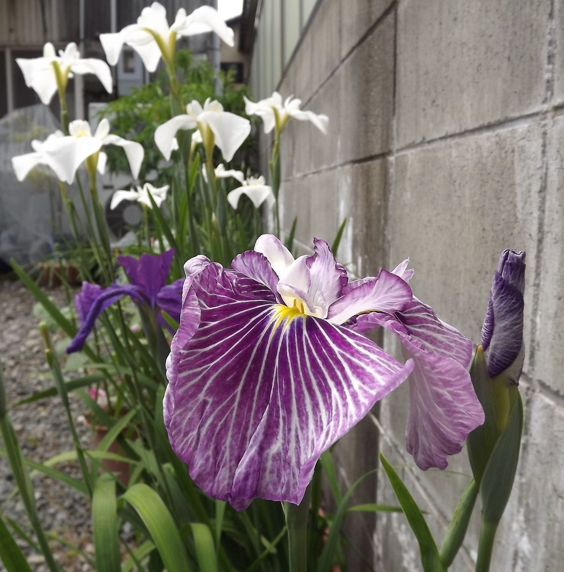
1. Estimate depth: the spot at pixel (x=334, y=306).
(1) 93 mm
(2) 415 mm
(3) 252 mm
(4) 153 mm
(2)
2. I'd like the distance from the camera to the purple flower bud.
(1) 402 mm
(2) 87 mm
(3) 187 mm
(1)
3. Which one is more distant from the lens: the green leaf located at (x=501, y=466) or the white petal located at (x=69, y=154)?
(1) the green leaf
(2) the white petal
(2)
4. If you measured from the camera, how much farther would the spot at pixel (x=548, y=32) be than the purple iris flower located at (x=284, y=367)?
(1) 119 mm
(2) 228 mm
(1)
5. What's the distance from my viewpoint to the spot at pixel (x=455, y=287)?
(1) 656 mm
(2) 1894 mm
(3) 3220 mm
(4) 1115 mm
(1)
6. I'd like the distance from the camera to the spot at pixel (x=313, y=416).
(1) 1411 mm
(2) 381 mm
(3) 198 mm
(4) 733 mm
(2)
